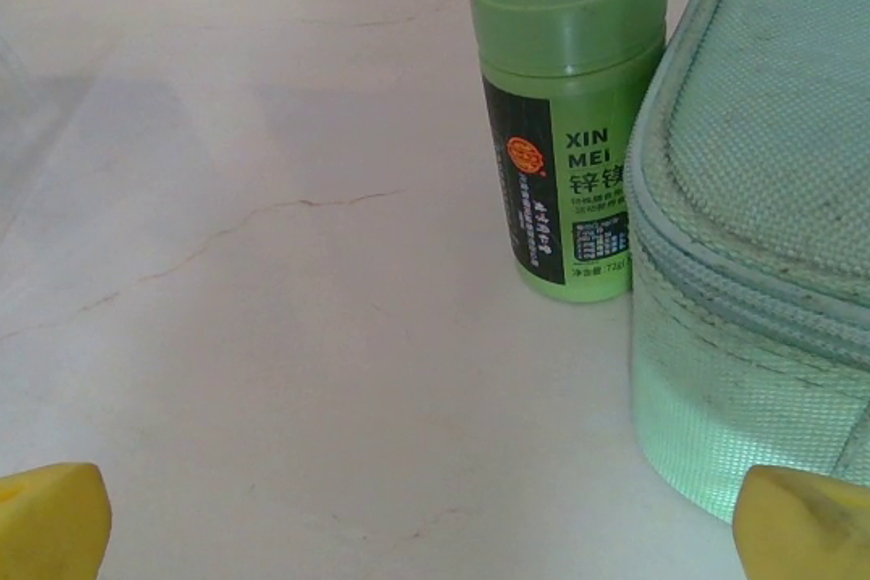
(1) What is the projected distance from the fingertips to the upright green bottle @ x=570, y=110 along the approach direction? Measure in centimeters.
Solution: 9.5 cm
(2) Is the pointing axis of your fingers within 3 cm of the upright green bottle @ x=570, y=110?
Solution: no
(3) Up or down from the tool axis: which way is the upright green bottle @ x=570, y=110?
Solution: up
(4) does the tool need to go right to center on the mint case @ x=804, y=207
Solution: yes
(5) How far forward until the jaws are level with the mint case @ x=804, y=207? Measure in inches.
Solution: 1.5 in
